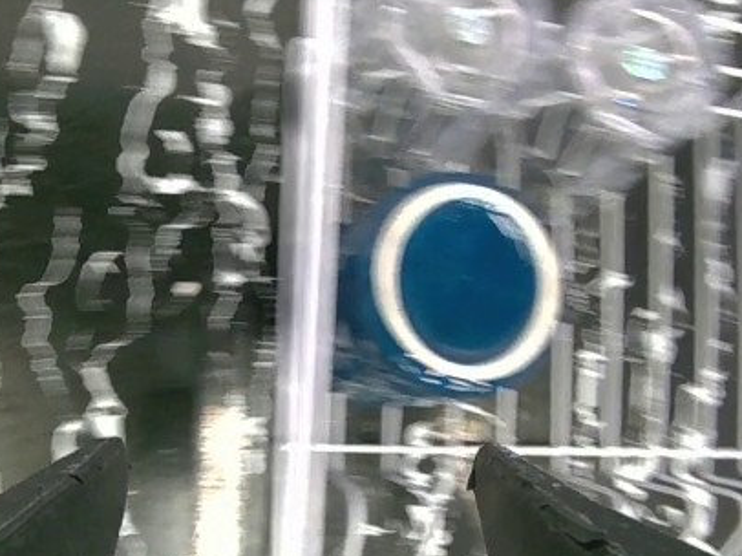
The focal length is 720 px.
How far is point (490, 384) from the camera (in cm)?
25.4
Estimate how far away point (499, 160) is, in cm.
32.4
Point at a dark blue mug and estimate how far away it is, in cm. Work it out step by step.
Pixel: (448, 275)
Endpoints: (339, 287), (560, 287)
Apparent span = 560 - 339 = 221 px
True span ≈ 8.1 cm
Distance from the camera = focal length * true span / apparent span = 720 * 8.1 / 221 = 26.4 cm
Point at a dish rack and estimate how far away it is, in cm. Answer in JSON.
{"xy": [708, 397], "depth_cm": 41.4}
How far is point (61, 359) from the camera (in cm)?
31.2
